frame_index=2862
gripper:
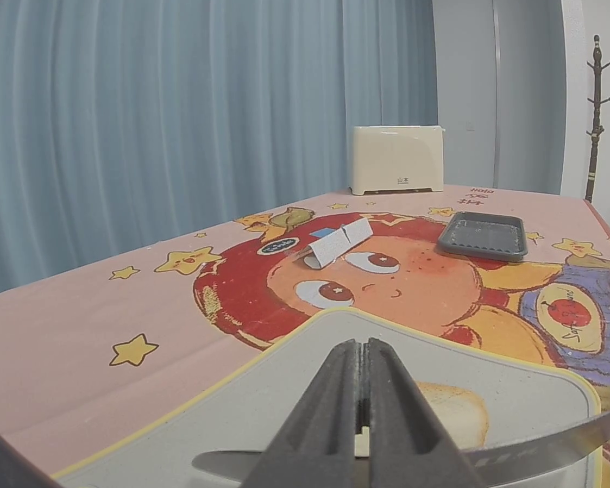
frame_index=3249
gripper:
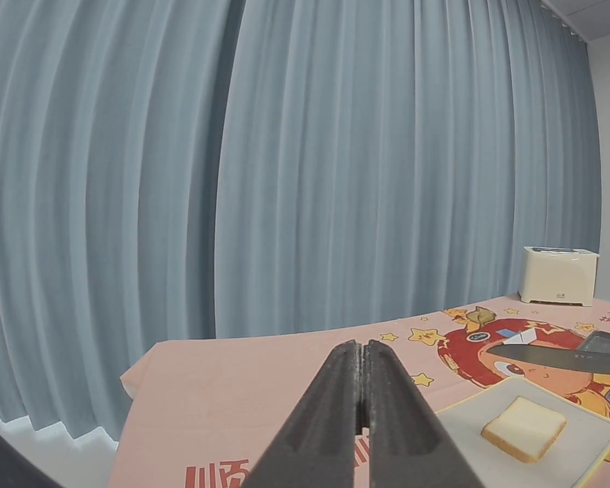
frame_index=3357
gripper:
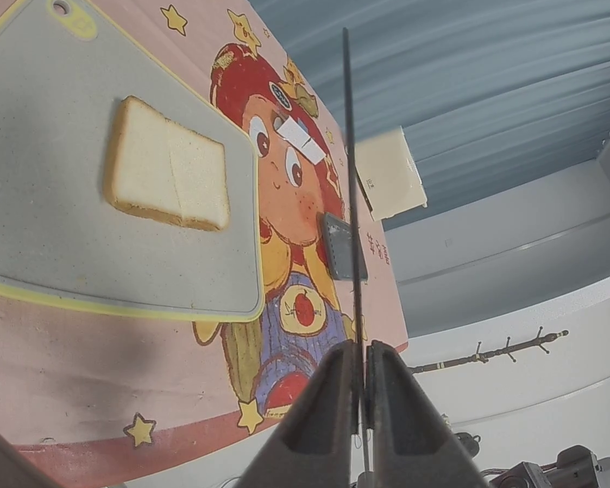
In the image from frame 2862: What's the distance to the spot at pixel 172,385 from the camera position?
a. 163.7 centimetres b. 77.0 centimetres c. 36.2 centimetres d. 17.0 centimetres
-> d
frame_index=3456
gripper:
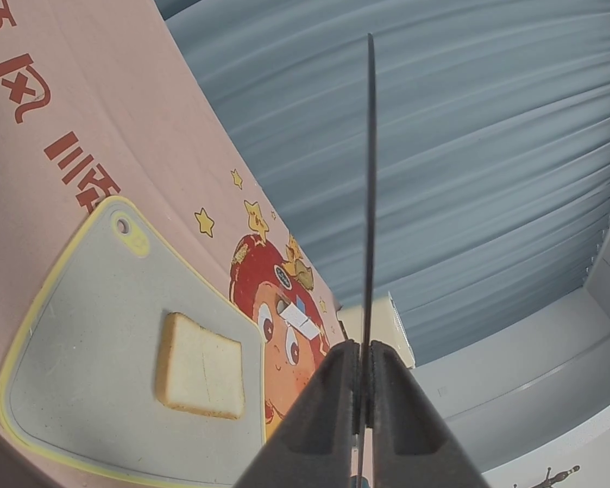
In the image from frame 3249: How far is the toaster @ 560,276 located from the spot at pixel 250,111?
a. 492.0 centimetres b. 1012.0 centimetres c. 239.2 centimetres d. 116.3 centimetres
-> d
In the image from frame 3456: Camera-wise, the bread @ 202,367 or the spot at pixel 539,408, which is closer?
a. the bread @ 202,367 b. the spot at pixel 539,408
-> a
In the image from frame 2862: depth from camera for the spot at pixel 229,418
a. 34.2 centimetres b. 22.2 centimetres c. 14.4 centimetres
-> c
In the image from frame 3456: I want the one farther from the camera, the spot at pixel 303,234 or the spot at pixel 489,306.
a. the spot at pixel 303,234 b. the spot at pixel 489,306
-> b
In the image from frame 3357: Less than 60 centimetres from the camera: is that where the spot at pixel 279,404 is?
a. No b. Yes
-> b
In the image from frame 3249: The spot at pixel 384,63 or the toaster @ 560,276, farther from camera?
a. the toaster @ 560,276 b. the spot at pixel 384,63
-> b
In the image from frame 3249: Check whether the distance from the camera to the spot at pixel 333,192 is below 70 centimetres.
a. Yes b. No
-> b
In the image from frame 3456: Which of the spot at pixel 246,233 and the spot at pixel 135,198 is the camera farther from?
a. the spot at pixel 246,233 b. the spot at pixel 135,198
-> a
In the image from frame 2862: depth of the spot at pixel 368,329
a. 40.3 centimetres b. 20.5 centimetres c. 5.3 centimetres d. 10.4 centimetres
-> b
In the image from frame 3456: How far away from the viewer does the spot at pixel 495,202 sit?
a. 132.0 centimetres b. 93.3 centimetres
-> a
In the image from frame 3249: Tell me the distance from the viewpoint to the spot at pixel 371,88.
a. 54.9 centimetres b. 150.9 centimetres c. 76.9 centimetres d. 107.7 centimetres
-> d
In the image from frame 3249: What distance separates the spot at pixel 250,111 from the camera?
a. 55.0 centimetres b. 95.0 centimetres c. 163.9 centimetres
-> b
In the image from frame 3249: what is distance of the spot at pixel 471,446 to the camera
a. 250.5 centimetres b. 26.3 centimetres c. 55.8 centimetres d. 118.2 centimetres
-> b
